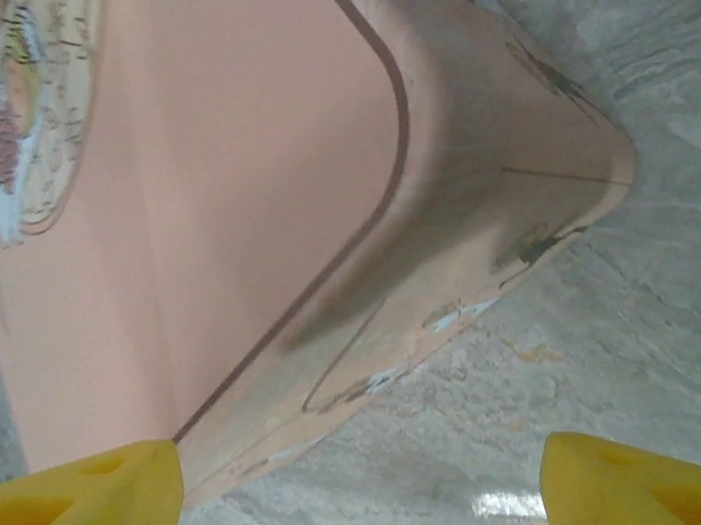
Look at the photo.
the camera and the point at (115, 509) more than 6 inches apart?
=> Nope.
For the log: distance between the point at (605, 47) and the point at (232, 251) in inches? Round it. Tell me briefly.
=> Approximately 4 inches.
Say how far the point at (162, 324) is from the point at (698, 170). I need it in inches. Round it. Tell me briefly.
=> It comes to 5 inches.
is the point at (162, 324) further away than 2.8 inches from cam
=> Yep.
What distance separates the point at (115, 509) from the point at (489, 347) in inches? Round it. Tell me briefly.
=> That's roughly 4 inches.
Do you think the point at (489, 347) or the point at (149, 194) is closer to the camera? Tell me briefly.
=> That would be the point at (149, 194).
